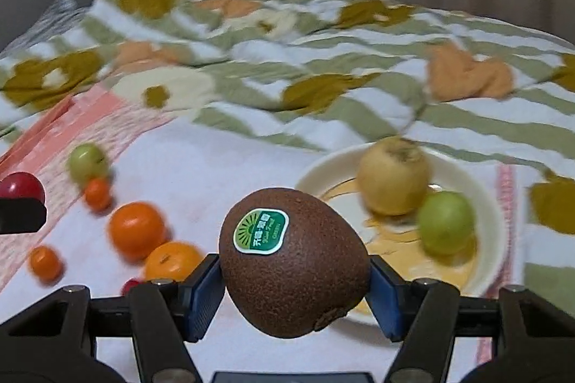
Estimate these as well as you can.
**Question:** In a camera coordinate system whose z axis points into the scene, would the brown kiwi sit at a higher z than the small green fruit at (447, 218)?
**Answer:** no

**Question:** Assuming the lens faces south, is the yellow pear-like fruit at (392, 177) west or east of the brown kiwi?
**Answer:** west

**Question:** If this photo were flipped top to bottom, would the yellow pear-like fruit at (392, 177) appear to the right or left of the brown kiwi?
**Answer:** right

